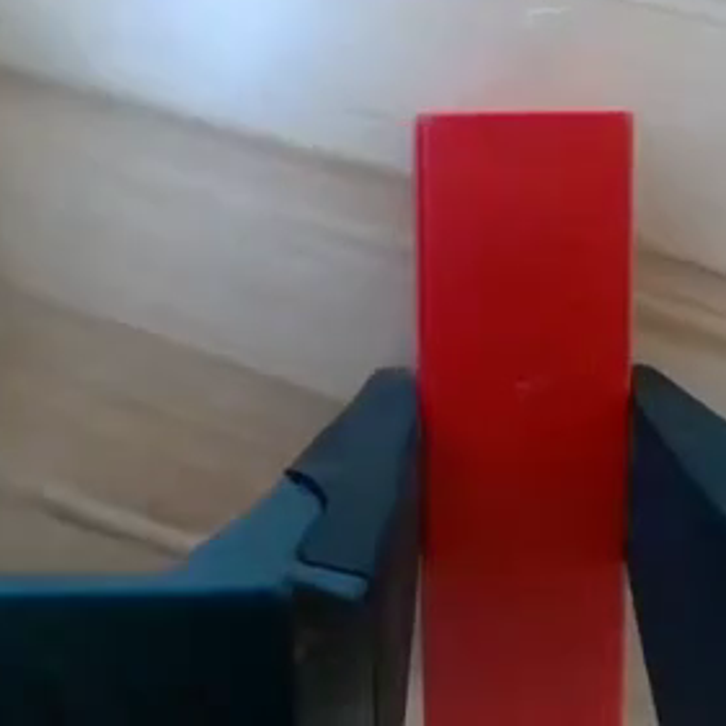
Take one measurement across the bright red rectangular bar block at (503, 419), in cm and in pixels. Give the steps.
Actual span ≈ 2.2 cm
Edges: (422, 419), (626, 419)
Span in the image = 626 − 422 = 204 px
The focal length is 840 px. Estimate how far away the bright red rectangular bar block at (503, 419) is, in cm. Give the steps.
Depth = focal length × actual span ÷ span in the image = 840 × 2.2 ÷ 204 = 9.1 cm
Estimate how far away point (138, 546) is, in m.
0.116
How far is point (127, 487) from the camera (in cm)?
11.5
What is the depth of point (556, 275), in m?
0.089
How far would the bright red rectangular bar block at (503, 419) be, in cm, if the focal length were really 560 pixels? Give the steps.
Depth = focal length × actual span ÷ span in the image = 560 × 2.2 ÷ 204 = 6.0 cm
